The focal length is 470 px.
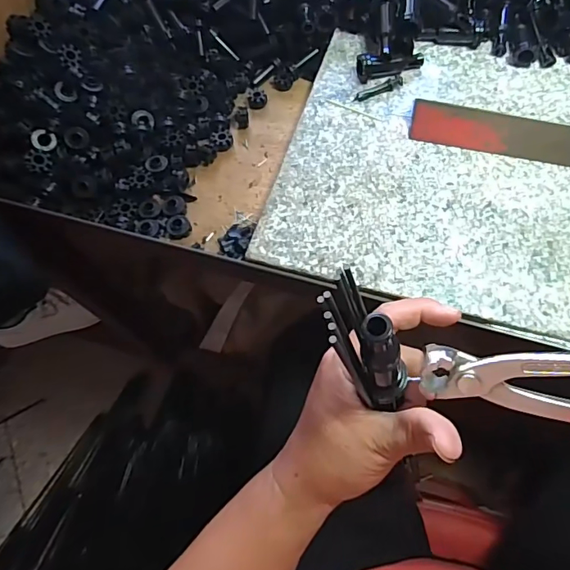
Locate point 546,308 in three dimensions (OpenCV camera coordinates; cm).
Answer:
(19.9, 1.7, 34.0)

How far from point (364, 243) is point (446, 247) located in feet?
0.219

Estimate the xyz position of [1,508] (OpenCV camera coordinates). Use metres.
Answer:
(-0.566, 0.441, 1.131)

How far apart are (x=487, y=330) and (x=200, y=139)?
0.995 ft

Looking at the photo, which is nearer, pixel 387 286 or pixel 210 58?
pixel 387 286

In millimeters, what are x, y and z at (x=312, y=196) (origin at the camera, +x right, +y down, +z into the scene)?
(25, -77, 391)

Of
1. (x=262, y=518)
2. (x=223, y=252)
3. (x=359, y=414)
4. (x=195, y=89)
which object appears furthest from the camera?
(x=195, y=89)

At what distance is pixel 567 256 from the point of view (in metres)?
0.353

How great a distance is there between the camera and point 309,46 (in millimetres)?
463

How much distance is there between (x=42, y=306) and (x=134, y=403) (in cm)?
29.6

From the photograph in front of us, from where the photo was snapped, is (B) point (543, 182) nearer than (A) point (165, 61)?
Yes

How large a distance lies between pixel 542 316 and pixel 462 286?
0.206ft

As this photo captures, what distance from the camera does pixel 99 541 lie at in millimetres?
1050

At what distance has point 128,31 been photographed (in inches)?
16.69

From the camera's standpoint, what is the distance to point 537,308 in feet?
1.116

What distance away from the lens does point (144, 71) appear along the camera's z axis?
421 mm

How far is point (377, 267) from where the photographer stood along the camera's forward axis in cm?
36.3

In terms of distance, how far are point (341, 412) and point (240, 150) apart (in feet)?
0.921

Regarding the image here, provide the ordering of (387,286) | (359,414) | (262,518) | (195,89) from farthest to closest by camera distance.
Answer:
(195,89) → (387,286) → (262,518) → (359,414)

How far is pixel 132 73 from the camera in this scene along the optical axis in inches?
16.39

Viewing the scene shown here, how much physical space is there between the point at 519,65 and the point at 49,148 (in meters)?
0.448

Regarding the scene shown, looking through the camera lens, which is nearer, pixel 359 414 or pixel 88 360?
pixel 359 414

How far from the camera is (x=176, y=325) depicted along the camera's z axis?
1.053 m
